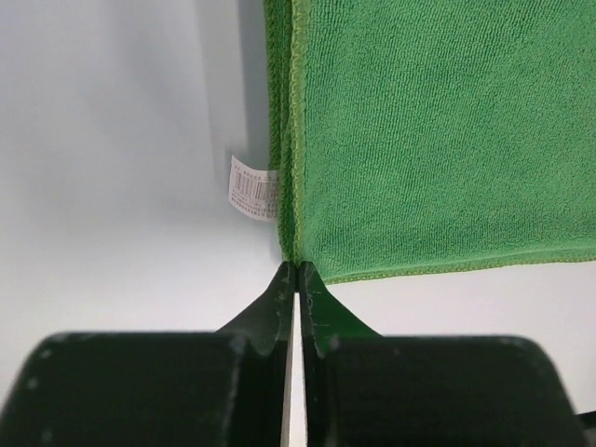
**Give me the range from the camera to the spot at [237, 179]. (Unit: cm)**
Estimated at 15.4cm.

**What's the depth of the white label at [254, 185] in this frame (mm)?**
Approximately 155mm.

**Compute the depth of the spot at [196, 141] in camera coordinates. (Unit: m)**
Roughly 0.144m.

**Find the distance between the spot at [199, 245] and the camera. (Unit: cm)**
I'd estimate 16.6cm.

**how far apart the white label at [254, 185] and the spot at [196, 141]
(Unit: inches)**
Somewhere around 1.2in.

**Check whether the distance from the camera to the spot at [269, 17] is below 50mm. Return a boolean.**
False

